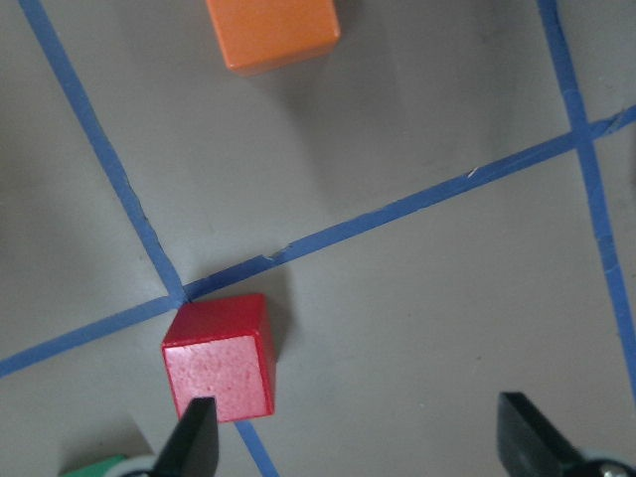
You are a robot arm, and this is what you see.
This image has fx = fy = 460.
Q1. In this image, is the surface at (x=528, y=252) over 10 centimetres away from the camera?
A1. Yes.

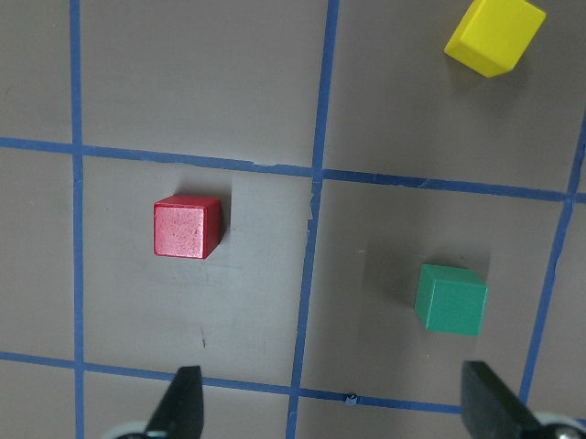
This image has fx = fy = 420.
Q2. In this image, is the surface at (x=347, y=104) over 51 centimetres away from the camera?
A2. No.

